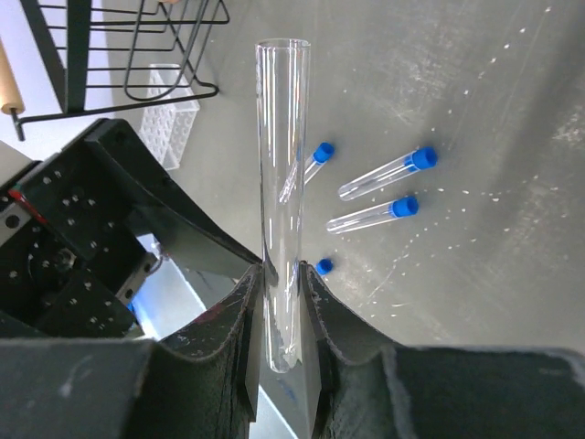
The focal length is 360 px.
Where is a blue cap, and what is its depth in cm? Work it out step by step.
Pixel: (325, 150)
Opposite edges: (315, 160), (331, 144)
Size in the image = sqrt((331 - 315)**2 + (160 - 144)**2) = 23 px
True size ~ 1.8 cm
Distance = focal length * true size / size in the image = 360 * 1.8 / 23 = 28.2 cm
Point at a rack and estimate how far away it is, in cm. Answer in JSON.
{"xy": [155, 31], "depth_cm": 48.3}
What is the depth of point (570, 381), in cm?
3.2
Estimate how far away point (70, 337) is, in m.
0.176
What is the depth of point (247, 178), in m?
0.403
